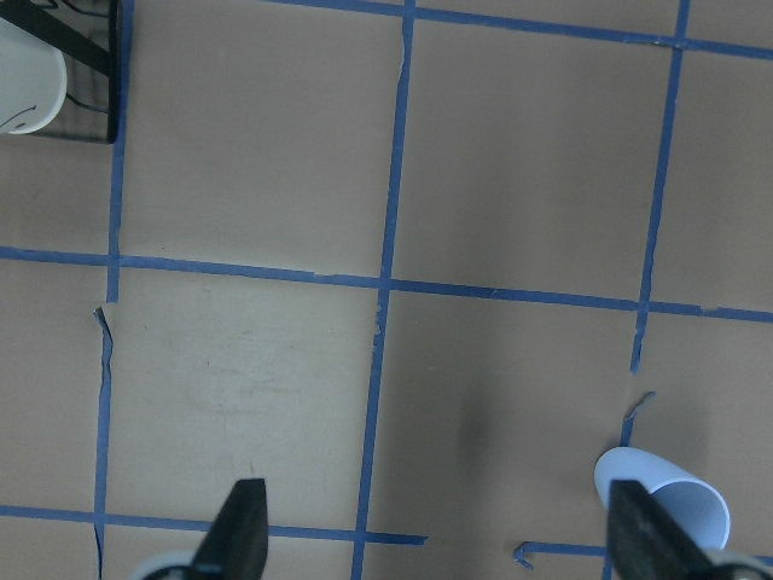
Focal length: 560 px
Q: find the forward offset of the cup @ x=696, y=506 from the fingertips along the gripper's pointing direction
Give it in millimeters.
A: Around 287 mm.
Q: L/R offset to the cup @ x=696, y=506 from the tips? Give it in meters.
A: Right by 0.241 m.
